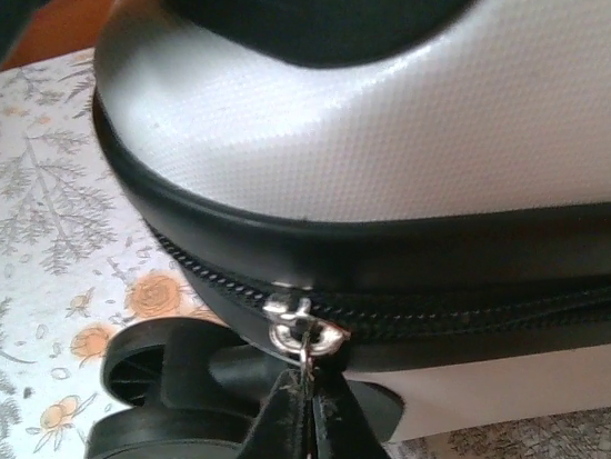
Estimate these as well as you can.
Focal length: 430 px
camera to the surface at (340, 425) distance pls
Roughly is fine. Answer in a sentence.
The z-distance from the camera to the surface at (340, 425) is 0.06 m.

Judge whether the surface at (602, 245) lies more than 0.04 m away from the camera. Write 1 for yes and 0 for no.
1

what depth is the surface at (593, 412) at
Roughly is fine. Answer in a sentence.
In this image, the depth of the surface at (593, 412) is roughly 0.18 m.

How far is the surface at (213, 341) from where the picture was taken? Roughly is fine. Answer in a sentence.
Along the camera's viewing axis, the surface at (213, 341) is 0.14 m out.

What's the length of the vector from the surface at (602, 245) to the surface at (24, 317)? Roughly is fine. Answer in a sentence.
The segment joining the surface at (602, 245) and the surface at (24, 317) has a length of 0.26 m.

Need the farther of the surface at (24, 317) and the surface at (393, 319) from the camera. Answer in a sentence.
Between the surface at (24, 317) and the surface at (393, 319), the greater distance from the camera belongs to the surface at (24, 317).

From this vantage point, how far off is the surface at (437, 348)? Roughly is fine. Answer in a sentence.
The camera sees the surface at (437, 348) at a depth of 0.09 m.

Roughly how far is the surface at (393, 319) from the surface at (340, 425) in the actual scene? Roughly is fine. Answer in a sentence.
As the crow flies, the surface at (393, 319) to the surface at (340, 425) is 0.02 m.

